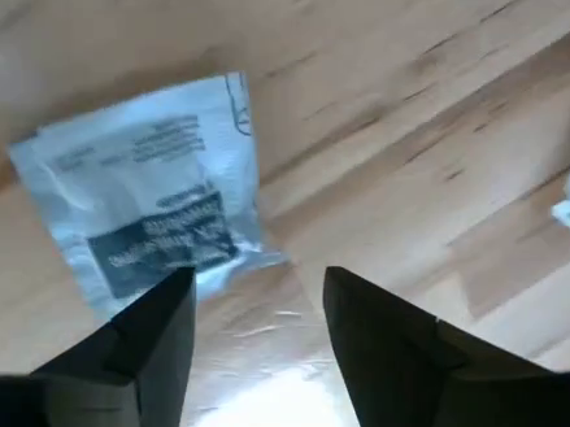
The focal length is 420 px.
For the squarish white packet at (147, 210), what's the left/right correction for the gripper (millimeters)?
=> left 30 mm
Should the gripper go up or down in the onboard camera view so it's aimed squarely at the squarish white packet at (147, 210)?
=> up
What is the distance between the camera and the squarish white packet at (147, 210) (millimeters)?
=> 105 mm
